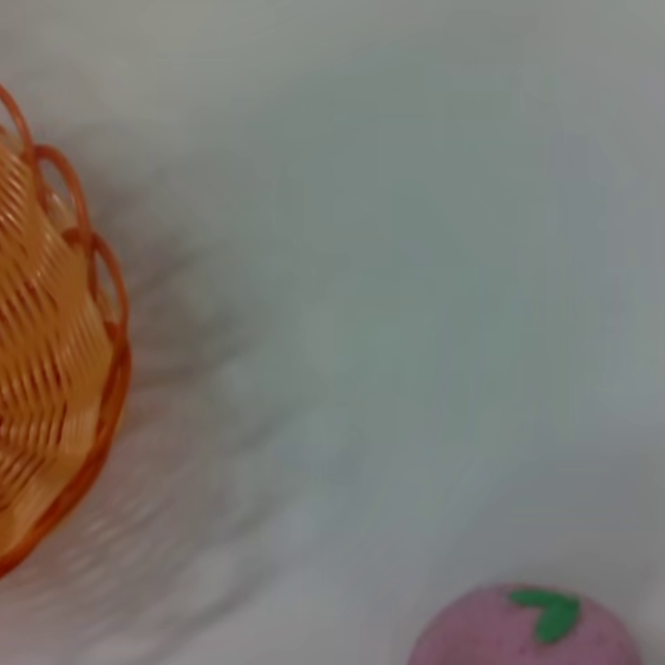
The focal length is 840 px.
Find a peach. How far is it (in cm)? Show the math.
Location: (528, 636)
Edge pixels: (428, 624), (622, 624)
Size in pixels = 622 - 428 = 194 px
Actual size ≈ 4.8 cm
Distance = focal length · actual size / size in pixels = 840 · 4.8 / 194 = 20.8 cm
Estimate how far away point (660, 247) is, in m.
0.254
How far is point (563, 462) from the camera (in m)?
0.230
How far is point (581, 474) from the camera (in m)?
0.228
